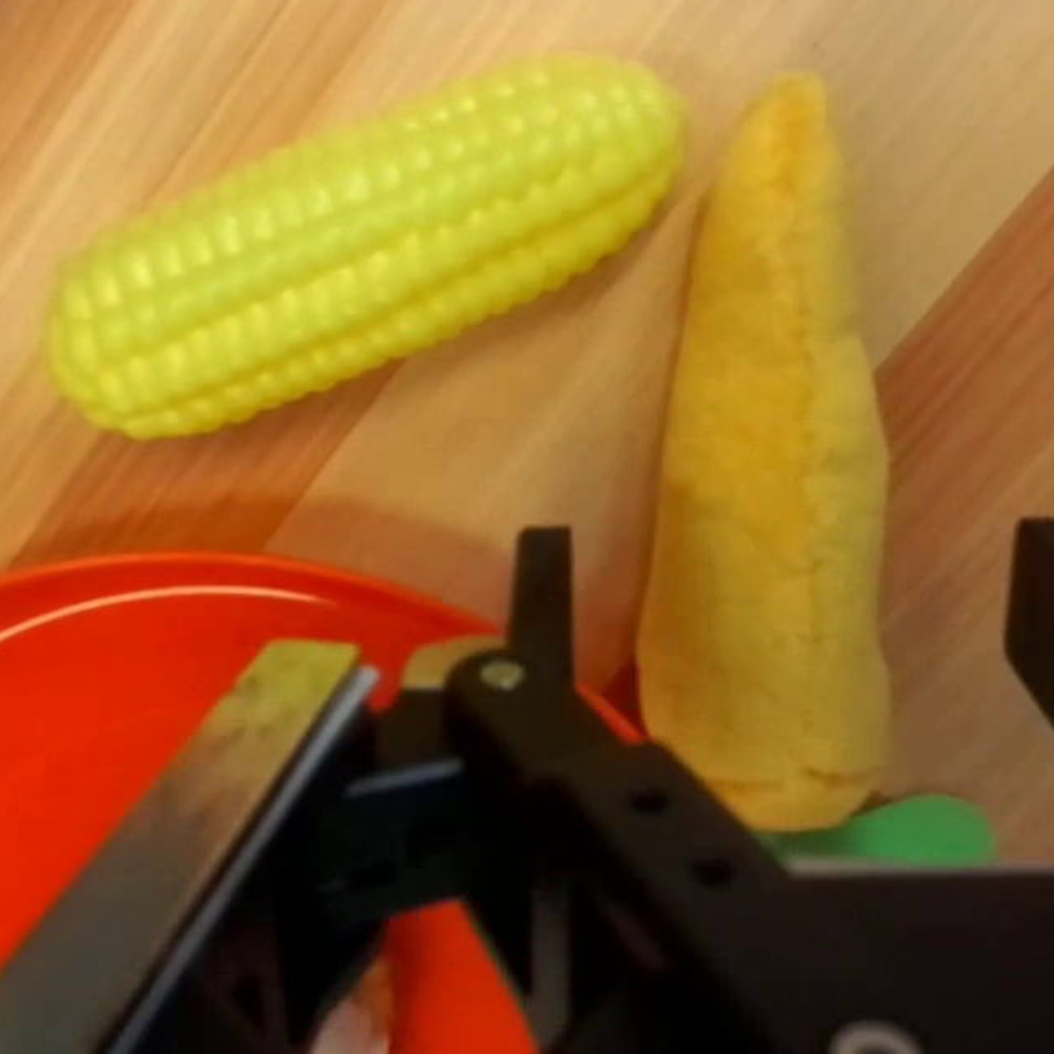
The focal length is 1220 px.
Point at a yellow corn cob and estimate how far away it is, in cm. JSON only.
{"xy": [370, 251], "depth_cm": 15.3}
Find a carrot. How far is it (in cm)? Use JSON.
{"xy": [776, 426], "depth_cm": 16.2}
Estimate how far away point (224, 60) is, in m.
0.176
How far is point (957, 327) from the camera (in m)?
0.190
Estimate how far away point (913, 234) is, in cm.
18.6
